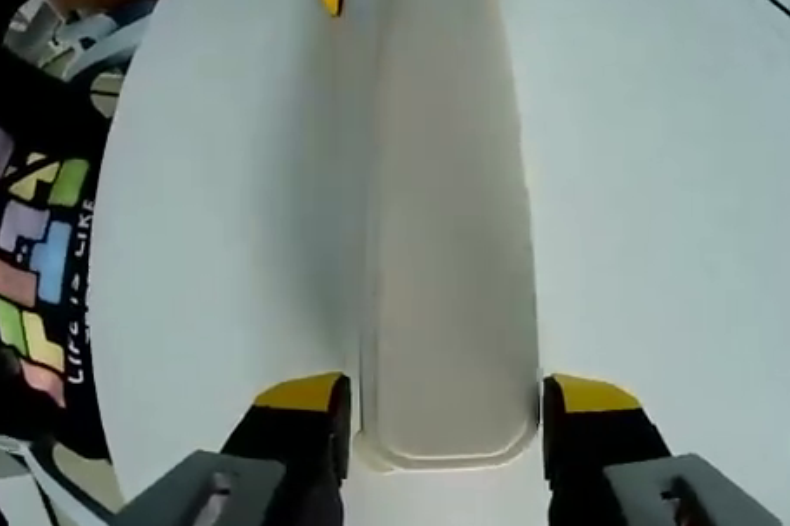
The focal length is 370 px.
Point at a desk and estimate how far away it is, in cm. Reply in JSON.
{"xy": [679, 235], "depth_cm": 15.3}
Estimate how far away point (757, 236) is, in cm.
15.8
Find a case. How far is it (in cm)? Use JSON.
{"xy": [440, 216], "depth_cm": 11.4}
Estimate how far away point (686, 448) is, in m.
0.120
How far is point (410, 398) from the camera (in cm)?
9.2
